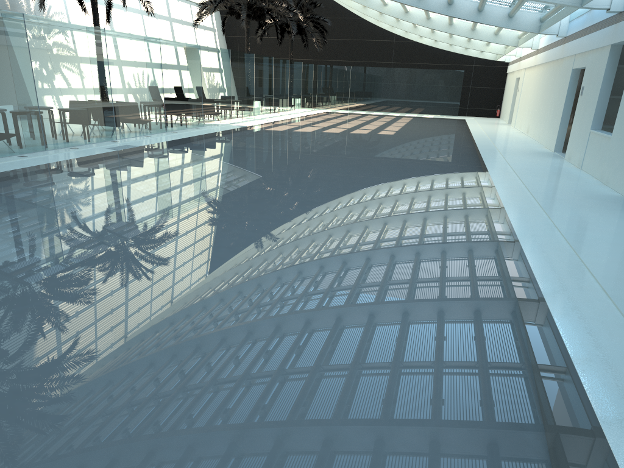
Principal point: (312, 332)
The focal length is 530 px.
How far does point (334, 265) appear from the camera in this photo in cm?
536

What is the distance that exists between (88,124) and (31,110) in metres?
1.94

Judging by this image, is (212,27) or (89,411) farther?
(212,27)

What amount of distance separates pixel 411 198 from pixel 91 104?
9.03 m

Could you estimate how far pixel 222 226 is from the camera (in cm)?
662

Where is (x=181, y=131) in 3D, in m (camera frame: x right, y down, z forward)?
(-4.23, -6.50, 17.19)

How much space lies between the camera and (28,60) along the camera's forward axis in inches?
434

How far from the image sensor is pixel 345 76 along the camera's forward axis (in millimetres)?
34252

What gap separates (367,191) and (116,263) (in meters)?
5.28

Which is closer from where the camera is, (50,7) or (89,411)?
(89,411)

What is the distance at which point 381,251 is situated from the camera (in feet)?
19.3

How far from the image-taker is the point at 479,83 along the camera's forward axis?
33.8 m

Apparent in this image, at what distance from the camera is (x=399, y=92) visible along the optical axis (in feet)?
111

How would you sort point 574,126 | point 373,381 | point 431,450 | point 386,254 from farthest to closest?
point 574,126 → point 386,254 → point 373,381 → point 431,450

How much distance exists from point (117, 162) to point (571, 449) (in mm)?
10718

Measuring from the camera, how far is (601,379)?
11.2 feet

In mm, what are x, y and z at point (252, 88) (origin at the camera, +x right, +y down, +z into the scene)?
(-2641, -10884, 23620)

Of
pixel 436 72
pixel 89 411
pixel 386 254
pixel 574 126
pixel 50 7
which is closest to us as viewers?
pixel 89 411

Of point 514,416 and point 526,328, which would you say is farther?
point 526,328

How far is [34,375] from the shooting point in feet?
10.5

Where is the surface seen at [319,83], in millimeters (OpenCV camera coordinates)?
(459, -16348, 34785)

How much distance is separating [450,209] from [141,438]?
658 centimetres

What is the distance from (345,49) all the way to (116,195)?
31.8 m
